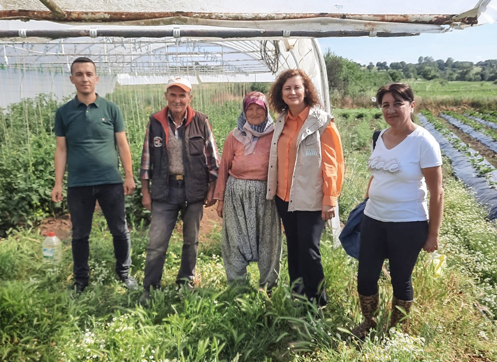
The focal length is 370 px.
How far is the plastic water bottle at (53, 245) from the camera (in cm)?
343.0
